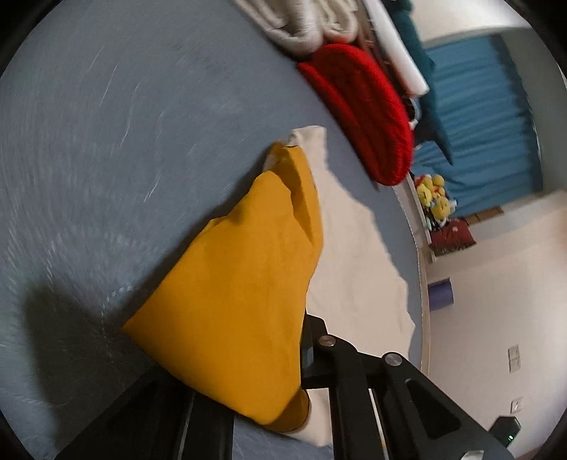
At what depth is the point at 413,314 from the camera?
851mm

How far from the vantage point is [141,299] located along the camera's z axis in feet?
0.397

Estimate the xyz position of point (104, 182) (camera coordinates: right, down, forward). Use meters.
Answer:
(-0.128, -0.042, 0.115)

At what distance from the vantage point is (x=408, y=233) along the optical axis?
124.2 centimetres

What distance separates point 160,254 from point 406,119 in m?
0.817

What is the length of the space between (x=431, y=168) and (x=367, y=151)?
1.446 metres

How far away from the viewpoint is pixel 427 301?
110.4 cm

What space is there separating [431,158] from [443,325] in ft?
4.694

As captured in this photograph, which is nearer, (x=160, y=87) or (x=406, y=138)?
(x=160, y=87)

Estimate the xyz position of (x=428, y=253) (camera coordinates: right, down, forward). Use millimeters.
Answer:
(1139, 103, 1436)

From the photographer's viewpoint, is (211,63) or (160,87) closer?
(160,87)

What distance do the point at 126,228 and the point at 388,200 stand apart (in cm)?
108.2

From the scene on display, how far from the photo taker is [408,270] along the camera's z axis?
0.936 m

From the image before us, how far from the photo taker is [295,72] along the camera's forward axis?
53.9 cm

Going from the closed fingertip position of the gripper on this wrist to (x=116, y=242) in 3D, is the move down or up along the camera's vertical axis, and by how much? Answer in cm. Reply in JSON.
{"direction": "up", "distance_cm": 3.3}

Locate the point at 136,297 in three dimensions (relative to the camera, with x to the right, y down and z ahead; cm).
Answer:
(-9.7, 3.7, 11.8)

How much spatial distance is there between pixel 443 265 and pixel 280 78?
1683 mm

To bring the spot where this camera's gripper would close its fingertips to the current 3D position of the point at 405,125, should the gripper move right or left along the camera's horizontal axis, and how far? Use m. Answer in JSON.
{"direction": "right", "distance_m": 0.419}

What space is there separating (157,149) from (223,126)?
99 mm

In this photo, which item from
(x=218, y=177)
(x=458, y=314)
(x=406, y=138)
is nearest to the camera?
(x=218, y=177)

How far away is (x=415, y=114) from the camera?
25.14 inches

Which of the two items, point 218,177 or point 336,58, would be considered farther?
point 336,58

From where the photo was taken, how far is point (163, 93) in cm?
16.7

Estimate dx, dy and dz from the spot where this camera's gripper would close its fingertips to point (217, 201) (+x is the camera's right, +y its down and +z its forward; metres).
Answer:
(-0.060, -0.072, 0.065)

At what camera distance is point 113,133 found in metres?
0.123

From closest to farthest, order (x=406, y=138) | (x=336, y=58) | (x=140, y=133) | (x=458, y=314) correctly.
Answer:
1. (x=140, y=133)
2. (x=336, y=58)
3. (x=406, y=138)
4. (x=458, y=314)

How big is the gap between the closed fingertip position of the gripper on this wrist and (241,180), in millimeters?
146
